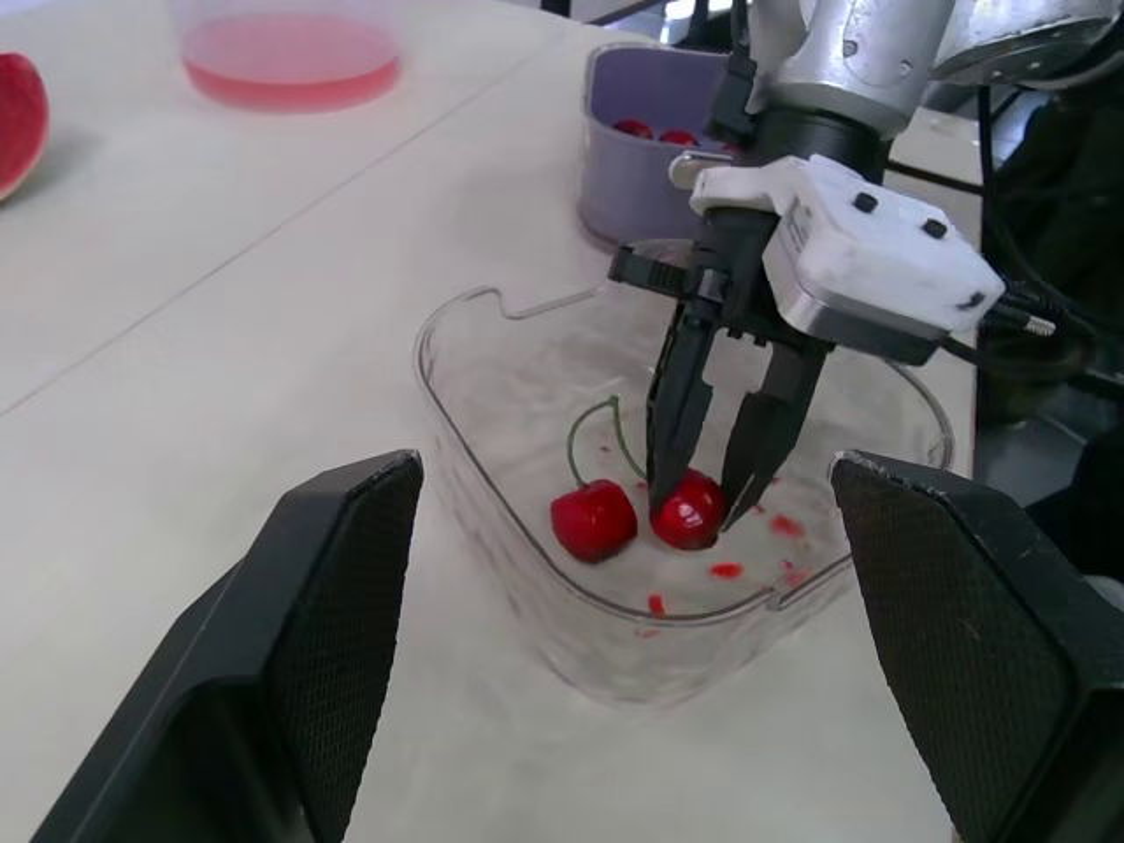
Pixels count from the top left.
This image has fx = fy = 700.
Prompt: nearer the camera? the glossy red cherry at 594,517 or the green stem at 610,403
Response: The glossy red cherry.

